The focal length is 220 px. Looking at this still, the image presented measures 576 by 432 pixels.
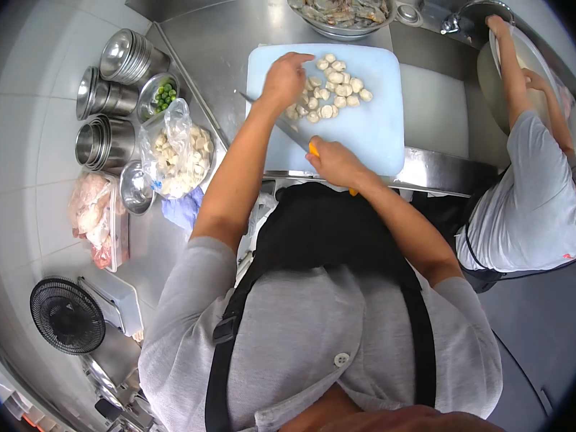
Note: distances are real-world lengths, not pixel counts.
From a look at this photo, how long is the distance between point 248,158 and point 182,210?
0.34m

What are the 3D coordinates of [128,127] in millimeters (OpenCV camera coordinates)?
(-605, -339, 628)

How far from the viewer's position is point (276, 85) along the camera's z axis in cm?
35.0

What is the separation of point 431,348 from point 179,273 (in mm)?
298

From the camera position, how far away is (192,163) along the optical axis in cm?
50.7

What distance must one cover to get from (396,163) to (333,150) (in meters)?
0.20

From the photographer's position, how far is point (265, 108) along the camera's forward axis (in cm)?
35.5

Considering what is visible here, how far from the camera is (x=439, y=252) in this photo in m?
0.30

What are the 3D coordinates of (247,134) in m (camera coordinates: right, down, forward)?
(-0.068, -0.137, 0.352)

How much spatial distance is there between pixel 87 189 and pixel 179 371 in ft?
2.30

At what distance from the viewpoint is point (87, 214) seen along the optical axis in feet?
1.59

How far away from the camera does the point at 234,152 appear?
0.35 m

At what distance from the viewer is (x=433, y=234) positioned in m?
0.32

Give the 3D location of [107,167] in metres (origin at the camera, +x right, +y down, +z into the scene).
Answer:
(-0.679, -0.182, 0.612)

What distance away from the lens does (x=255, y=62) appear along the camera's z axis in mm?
468

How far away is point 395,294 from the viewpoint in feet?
0.66

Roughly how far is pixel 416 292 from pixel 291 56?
44.4cm

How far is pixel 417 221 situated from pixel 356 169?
14.3cm
